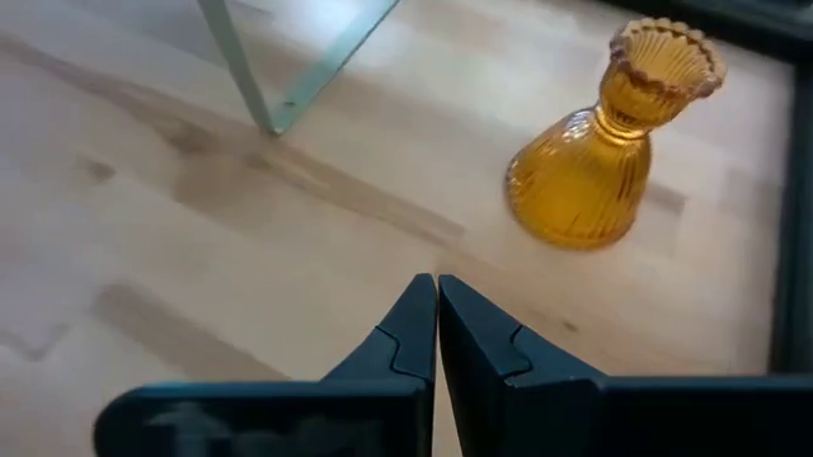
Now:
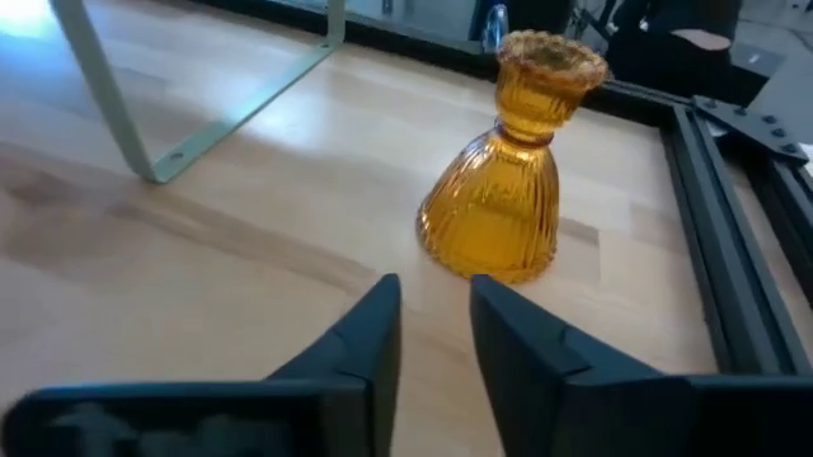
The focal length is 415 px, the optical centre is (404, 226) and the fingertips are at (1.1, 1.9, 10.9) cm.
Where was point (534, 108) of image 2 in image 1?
[635, 103]
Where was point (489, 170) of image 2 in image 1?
[585, 144]
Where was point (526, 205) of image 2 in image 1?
[614, 181]
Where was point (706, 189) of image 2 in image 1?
out of view
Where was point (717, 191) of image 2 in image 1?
out of view
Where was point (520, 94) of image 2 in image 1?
[623, 89]
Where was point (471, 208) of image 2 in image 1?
[561, 175]
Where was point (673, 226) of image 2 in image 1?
[771, 196]
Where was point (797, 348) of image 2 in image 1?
out of view
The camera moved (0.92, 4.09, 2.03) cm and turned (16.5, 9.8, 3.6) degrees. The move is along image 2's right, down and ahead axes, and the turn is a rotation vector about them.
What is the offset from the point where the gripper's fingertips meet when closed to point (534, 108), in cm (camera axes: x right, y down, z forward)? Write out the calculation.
Same point in image 1: (635, 103)
Lens distortion: small
Without the rotation = (635, 103) rotated by (-16.5, -9.8, -3.6) degrees = (538, 220)
Shift in y = 220 - 108 = 112 px
Pixels from centre = 220 - 226 = -6 px
Depth = (focal length · move down - pixels from centre · move ahead) / shift = (415 · 4.09 - (-6) · 2.03) / 112 = (1697.35 - (-12.18)) / 112 = 1709.53 / 112 = 15.3 cm
Right of the camera = (x - centre x) · depth / focal length = (534 - 404) · 15.3 / 415 = 4.8 cm
Down from the camera = (y - centre y) · depth / focal length = (108 - 226) · 15.3 / 415 = -4.4 cm
Offset = (right, down, depth) - fingertips = (4.8, -4.4, 15.3) - (1.1, 1.9, 10.9) = (3.7, -6.3, 4.4) cm
Is that point where the fingertips would close? no
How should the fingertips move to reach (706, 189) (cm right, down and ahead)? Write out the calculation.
Same point in image 1: out of view, so can't triangulate
Estimated depth ≈ 23.5 cm
Right of the camera ≈ 17.4 cm
Down from the camera ≈ -2.1 cm
Offset = (right, down, depth) - fingertips = (17.4, -2.1, 23.5) - (1.1, 1.9, 10.9) = (16.3, -4.0, 12.6) cm
Is that point where the fingertips would close? no
